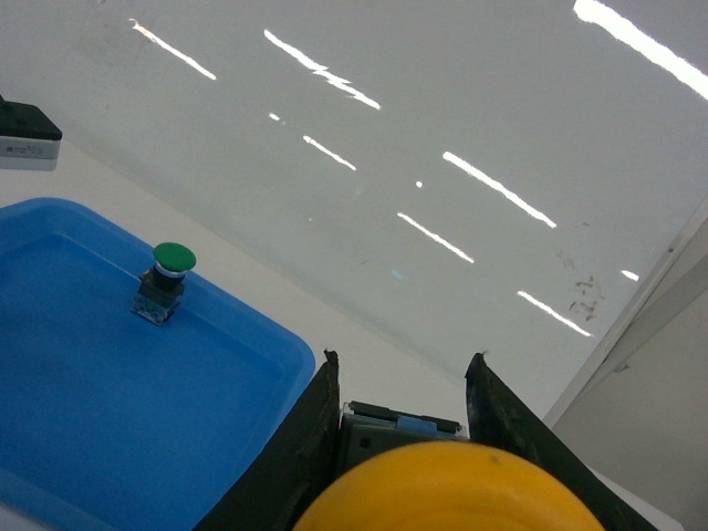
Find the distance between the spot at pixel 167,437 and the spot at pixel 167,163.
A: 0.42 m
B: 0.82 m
A
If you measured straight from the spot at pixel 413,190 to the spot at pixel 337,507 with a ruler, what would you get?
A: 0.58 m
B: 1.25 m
A
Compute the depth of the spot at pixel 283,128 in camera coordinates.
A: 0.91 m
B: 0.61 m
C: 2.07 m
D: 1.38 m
B
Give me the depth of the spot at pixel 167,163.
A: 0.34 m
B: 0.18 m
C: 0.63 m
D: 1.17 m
C
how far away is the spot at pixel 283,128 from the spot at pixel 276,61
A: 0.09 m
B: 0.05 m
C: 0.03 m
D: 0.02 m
A
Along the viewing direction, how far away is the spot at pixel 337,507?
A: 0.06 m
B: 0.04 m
A
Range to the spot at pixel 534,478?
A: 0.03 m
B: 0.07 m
B
